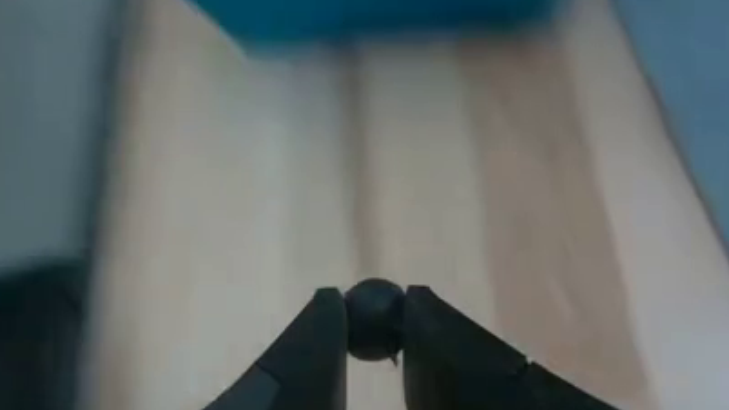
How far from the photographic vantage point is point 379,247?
9.62 inches

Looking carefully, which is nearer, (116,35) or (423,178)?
(423,178)

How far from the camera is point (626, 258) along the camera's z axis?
21.7 centimetres

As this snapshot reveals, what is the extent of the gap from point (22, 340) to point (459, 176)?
0.683 feet

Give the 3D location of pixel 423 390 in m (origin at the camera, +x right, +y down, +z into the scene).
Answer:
(0.009, 0.028, 0.088)

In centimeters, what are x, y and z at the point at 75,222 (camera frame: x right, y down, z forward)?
(-15.1, 0.9, 29.5)

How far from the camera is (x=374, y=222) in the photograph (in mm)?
249

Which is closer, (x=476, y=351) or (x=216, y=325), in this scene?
(x=476, y=351)

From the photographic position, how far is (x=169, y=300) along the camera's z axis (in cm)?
26.1

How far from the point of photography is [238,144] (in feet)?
0.932

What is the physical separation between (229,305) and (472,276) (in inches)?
4.08

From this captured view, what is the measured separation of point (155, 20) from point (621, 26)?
9.64 inches

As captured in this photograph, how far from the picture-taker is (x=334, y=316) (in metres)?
0.091

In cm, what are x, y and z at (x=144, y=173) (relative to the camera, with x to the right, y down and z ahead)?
(-11.3, -1.6, 29.3)

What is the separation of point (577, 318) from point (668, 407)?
0.038 metres

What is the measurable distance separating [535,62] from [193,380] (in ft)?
0.651

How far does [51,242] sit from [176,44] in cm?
12.7

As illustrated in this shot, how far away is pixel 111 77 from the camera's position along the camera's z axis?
0.326m

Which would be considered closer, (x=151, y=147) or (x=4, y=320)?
(x=4, y=320)

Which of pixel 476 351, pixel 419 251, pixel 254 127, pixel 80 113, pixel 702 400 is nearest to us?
pixel 476 351

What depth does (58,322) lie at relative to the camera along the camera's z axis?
0.892ft

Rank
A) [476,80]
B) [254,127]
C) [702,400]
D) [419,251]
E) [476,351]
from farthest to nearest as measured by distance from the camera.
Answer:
[254,127] > [476,80] > [419,251] > [702,400] > [476,351]

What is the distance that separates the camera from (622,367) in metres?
0.204
